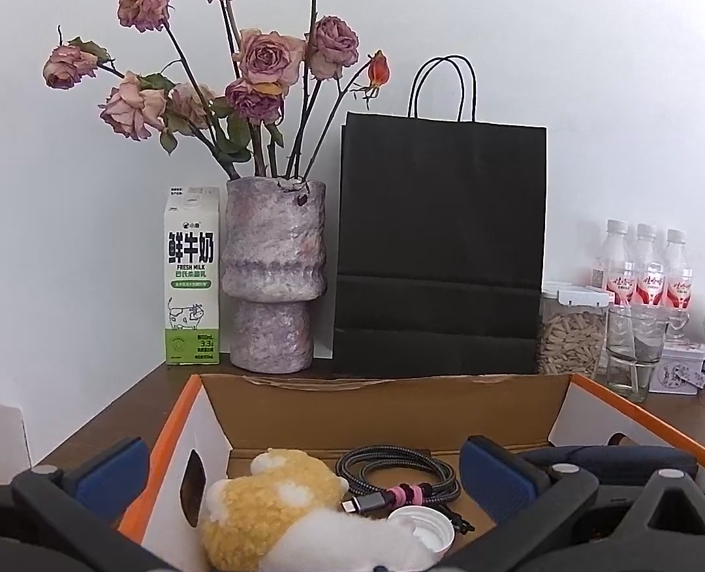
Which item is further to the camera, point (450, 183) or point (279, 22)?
point (279, 22)

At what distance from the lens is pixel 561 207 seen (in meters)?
0.687

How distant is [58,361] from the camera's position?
725mm

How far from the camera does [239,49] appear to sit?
463mm

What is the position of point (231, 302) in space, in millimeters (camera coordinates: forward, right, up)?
(633, -160, -21)

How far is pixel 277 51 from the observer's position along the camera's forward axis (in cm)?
45.9

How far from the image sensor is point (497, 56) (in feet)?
2.164

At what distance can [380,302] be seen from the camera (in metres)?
0.593

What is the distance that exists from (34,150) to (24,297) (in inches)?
10.17

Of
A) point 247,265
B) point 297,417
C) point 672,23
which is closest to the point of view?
point 297,417

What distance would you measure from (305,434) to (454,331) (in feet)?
0.911

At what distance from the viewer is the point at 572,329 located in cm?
59.7

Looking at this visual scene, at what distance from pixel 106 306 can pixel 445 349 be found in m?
0.524

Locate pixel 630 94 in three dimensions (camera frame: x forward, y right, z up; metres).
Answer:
(0.662, 0.459, 0.317)

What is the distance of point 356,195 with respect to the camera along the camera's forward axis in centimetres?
58.5

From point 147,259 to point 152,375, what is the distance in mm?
213

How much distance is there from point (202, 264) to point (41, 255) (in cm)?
34.2

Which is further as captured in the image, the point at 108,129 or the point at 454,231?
the point at 108,129

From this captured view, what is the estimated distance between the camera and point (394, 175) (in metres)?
0.587

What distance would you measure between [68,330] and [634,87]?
1.028m

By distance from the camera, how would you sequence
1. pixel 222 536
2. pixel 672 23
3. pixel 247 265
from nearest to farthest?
pixel 222 536 → pixel 247 265 → pixel 672 23

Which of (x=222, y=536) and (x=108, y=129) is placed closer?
(x=222, y=536)

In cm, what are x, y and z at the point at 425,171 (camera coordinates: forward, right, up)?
(58.7, 9.1, 14.1)
